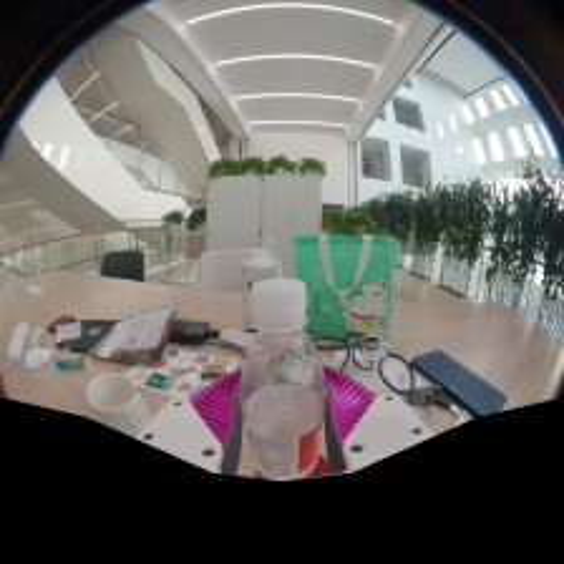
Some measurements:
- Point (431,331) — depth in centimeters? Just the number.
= 55.2
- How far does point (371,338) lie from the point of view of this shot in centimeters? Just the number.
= 43.4
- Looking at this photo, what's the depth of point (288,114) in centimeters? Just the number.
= 572.8
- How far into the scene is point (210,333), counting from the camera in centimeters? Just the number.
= 48.9
